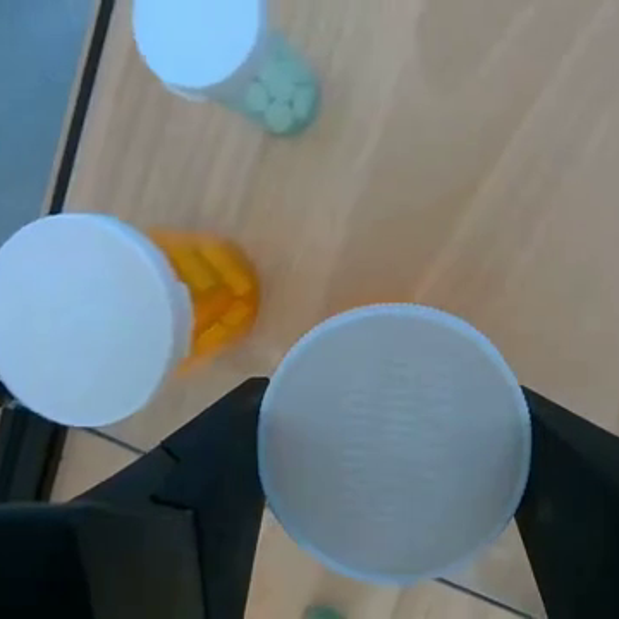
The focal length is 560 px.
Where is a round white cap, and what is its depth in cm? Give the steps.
Location: (198, 36)
Edges: (138, 47), (262, 47)
Size in pixels = 262 - 138 = 124 px
Physical size ~ 2.5 cm
Distance from the camera = focal length * physical size / size in pixels = 560 * 2.5 / 124 = 11.3 cm
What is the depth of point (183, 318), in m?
0.114
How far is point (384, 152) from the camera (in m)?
0.165
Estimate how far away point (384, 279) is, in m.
0.170
